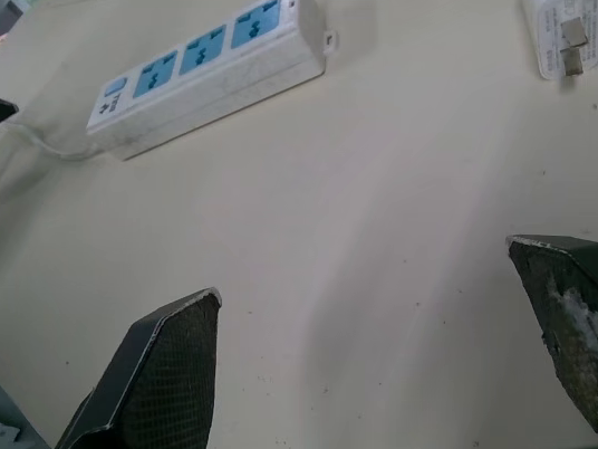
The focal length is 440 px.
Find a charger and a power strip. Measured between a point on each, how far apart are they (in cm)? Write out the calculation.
Charger: pixel (566, 18), depth ≈ 15.7 cm
Power strip: pixel (268, 48), depth ≈ 23.4 cm
Gap across the image ≈ 12.0 cm
Depth gap = 23.4 − 15.7 = 7.7 cm
Distance = √(gap across the image² + depth gap²) = √(12.0² + 7.7²) = 14.3 cm
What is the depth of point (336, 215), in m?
0.192
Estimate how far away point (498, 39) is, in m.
0.194
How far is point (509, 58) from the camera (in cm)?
18.6
